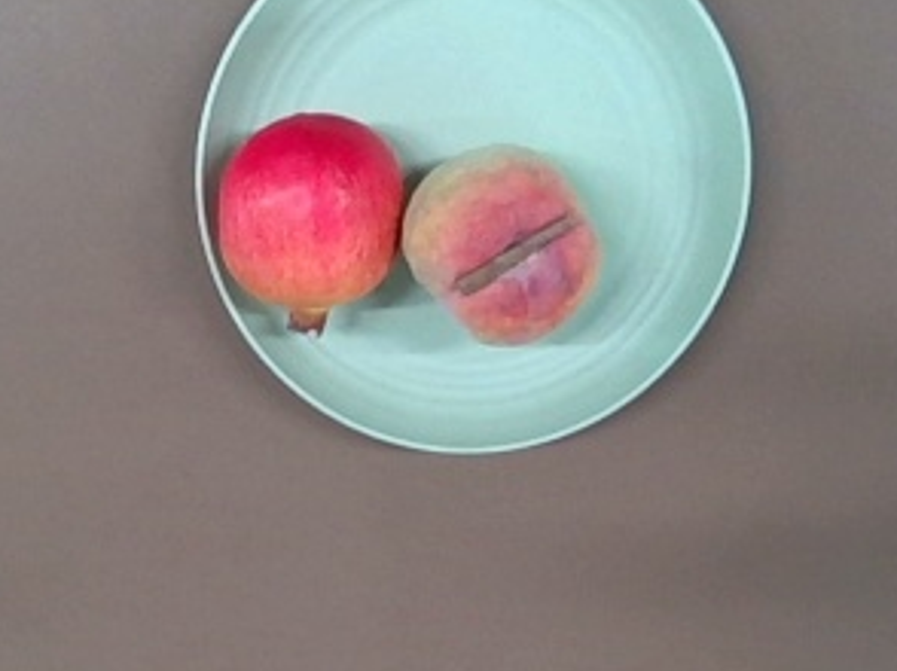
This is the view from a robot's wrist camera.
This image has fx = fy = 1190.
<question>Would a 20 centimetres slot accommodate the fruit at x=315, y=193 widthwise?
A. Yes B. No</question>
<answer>A</answer>
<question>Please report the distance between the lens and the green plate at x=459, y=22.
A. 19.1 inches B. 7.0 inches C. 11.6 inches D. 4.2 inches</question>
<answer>A</answer>
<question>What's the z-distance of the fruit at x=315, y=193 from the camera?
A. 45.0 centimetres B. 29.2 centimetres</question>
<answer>A</answer>
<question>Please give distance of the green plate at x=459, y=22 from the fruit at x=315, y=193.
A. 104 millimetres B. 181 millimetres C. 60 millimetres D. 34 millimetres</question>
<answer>A</answer>
